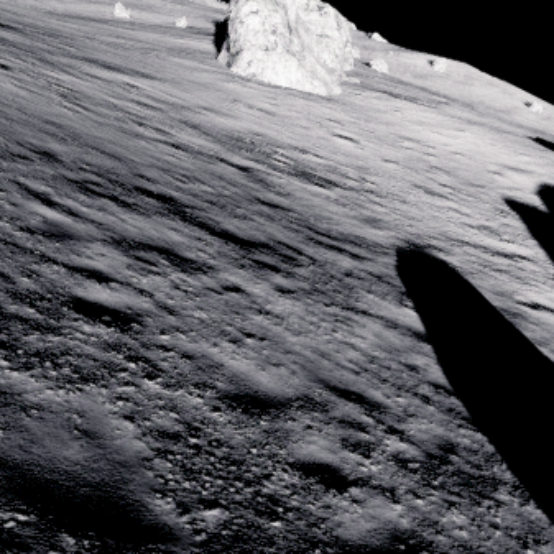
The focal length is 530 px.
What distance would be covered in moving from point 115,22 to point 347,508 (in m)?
56.9

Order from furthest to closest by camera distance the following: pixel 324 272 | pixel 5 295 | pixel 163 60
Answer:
1. pixel 163 60
2. pixel 324 272
3. pixel 5 295

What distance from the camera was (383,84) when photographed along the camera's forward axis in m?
45.7

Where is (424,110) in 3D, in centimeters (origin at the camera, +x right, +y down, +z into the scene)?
(1117, -1251, 3917)

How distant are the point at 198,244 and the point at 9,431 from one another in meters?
6.29

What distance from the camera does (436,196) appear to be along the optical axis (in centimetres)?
2437

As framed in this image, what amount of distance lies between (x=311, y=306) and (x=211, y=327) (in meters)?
2.84

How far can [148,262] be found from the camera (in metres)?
8.41

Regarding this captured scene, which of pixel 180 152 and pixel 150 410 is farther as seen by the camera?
pixel 180 152

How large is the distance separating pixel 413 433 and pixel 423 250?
1102 centimetres

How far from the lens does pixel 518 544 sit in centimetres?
546

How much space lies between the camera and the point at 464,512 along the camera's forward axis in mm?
5652

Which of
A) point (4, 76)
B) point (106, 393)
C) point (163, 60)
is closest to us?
point (106, 393)

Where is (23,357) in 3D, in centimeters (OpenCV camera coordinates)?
(-237, 75, 502)

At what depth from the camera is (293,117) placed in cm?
2869

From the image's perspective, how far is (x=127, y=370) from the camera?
5.55m

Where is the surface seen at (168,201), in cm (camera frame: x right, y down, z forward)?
(-240, -169, 1177)

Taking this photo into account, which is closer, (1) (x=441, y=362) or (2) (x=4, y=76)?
(1) (x=441, y=362)

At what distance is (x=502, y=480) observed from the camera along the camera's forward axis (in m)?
6.60

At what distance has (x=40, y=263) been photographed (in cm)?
691

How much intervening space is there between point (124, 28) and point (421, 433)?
50619 millimetres

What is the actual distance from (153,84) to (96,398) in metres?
22.5

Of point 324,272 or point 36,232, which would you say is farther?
point 324,272
